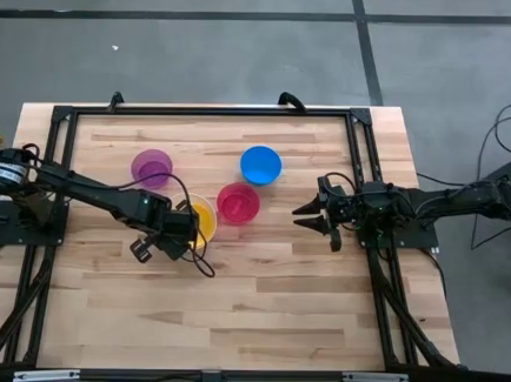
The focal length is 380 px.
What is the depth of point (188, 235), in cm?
78.0
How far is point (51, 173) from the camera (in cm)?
66.4
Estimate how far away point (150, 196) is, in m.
0.76
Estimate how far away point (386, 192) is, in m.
0.80
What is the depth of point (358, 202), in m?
0.88
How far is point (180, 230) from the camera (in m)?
0.78
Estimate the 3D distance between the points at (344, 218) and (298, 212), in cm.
10.8
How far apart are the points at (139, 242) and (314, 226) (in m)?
0.43
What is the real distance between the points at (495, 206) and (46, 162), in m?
0.95
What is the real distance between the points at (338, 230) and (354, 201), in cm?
8.7
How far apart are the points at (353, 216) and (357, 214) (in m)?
0.01
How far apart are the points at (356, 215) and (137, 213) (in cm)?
50.6
